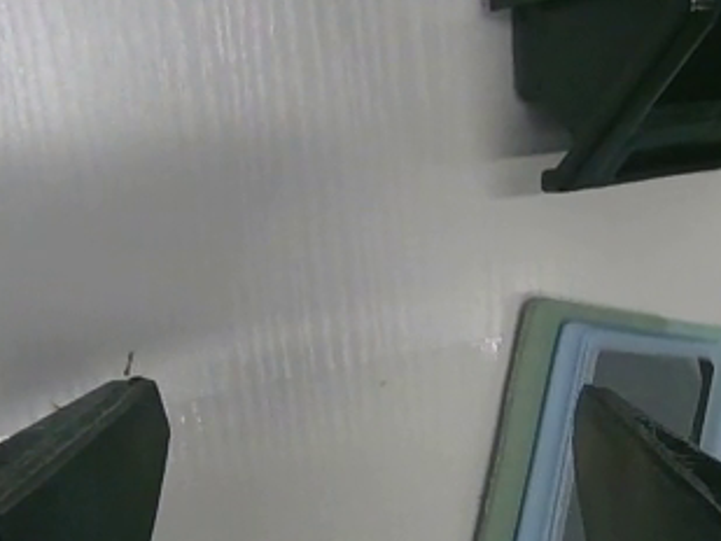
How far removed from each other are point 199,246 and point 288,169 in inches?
1.21

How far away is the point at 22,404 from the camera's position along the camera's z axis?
0.225 meters

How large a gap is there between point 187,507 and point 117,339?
50 mm

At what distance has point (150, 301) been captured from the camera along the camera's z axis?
9.16 inches

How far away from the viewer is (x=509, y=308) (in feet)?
0.908

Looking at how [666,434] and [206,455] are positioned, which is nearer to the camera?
[666,434]

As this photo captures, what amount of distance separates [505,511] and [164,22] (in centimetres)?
17.5

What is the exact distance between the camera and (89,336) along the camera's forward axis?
228 mm

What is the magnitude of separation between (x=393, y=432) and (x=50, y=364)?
98mm

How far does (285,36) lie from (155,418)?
0.409 feet

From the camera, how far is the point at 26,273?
220mm

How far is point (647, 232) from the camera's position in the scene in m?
0.294

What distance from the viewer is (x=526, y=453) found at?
11.25 inches

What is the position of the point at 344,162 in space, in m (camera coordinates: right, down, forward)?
(-0.005, -0.029, 0.248)

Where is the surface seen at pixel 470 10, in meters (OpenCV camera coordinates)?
(0.030, -0.073, 0.257)

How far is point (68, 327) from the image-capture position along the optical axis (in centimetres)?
22.6

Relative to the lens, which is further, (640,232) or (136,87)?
(640,232)

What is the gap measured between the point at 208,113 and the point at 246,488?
0.101 meters

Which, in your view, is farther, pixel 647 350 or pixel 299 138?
pixel 647 350

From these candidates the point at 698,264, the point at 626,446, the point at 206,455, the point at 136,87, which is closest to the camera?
the point at 626,446

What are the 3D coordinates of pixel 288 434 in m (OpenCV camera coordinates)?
(-0.020, 0.045, 0.253)

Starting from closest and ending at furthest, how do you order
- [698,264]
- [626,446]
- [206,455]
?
[626,446] → [206,455] → [698,264]

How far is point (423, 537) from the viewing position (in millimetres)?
277
